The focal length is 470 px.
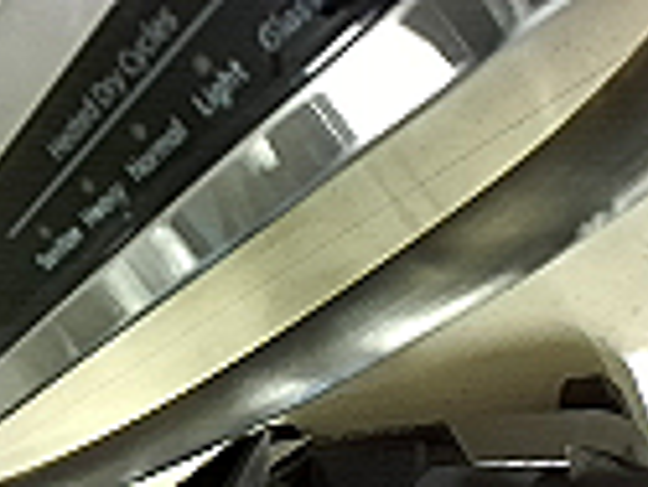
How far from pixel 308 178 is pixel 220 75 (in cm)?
4.2

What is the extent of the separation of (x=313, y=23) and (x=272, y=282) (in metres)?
0.931

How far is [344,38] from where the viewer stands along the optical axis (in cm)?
12.9

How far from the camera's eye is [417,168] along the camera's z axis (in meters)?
0.818

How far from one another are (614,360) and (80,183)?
0.762 m

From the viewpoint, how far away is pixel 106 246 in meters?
0.191

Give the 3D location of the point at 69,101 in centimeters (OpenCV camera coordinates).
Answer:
(-8.6, -4.9, 16.4)

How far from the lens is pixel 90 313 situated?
0.215 m

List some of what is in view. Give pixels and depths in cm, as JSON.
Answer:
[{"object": "black control strip", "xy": [178, 121], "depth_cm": 15.6}, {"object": "dishwasher", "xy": [339, 261], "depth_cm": 94.4}]

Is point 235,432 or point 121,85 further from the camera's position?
point 235,432

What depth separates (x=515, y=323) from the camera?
2.522 feet

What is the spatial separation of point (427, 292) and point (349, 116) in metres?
0.060

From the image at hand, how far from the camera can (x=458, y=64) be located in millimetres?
131

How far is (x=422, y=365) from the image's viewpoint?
861 millimetres

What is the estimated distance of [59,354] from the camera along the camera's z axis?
0.241 metres

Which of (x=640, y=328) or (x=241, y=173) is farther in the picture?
(x=640, y=328)

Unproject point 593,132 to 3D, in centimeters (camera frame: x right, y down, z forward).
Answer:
(7.6, -3.2, 12.9)
